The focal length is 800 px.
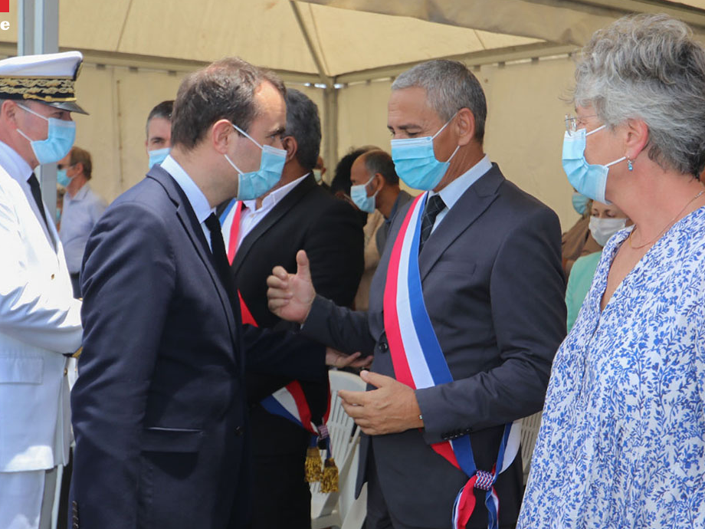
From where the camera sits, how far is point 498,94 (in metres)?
6.42

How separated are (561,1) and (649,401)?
334 cm

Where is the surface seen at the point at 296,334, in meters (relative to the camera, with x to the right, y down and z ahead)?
(-0.18, 0.22, 2.55)

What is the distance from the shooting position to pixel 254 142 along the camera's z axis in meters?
2.14

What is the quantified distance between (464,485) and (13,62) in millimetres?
2100

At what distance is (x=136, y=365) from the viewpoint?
65.9 inches

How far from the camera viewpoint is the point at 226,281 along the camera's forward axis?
202 centimetres

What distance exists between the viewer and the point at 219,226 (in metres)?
2.07

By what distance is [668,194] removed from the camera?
146 centimetres

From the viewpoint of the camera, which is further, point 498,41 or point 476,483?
point 498,41

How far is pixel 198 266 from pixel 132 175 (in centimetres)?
524

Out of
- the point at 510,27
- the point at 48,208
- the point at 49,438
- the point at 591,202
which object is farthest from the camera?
the point at 591,202

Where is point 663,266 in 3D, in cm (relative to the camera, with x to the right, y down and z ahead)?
(53, 0, 138)

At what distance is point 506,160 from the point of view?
21.3 ft

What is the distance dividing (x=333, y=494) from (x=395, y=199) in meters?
2.49

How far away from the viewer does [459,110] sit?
2.25 meters

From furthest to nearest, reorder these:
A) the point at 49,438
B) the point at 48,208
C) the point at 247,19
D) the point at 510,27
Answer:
the point at 247,19 > the point at 510,27 > the point at 48,208 > the point at 49,438

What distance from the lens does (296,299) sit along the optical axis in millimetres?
2494

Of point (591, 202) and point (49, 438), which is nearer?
point (49, 438)

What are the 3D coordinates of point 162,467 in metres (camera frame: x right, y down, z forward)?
(-0.42, 0.45, 1.78)

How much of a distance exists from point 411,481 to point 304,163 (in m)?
1.27

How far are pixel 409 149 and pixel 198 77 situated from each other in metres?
0.62

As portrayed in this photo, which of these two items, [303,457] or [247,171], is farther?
[303,457]
